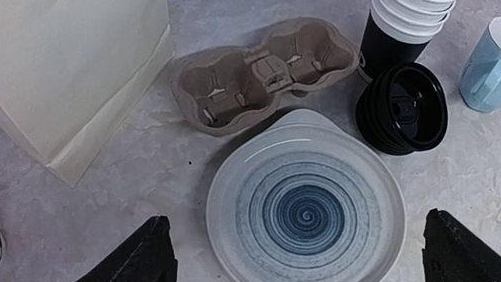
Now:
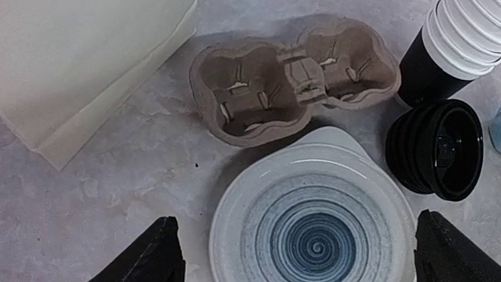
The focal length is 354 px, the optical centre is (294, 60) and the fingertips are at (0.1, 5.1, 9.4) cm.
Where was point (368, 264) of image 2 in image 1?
[358, 225]
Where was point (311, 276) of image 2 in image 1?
[305, 242]
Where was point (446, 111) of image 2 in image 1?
[395, 71]
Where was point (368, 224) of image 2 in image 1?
[351, 189]
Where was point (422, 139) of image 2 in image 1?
[379, 99]
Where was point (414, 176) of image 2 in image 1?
[383, 136]
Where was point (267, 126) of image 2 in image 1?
[242, 115]
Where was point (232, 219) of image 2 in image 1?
[225, 202]
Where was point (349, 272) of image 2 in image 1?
[341, 234]
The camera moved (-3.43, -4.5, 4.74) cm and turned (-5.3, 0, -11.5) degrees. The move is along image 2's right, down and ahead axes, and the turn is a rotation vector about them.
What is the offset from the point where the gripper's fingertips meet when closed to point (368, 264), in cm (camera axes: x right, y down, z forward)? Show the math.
Same point in image 1: (358, 225)
Lens distortion: too large to triangulate
Depth by eye ≈ 27.4 cm
Right of the camera ≈ 6.6 cm
Down from the camera ≈ 18.1 cm
Offset = (right, down, depth) − fingertips = (6.6, 18.1, 27.4) − (0.1, 5.1, 9.4) = (6.5, 13.0, 18.0) cm
Is that point where the fingertips would close? no
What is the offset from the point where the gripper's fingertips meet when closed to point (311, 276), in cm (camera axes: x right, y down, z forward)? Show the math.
Same point in image 1: (305, 242)
Lens distortion: too large to triangulate
Depth by eye ≈ 25.9 cm
Right of the camera ≈ 1.5 cm
Down from the camera ≈ 18.1 cm
Offset = (right, down, depth) − fingertips = (1.5, 18.1, 25.9) − (0.1, 5.1, 9.4) = (1.4, 13.0, 16.5) cm
Is that point where the fingertips would close? no
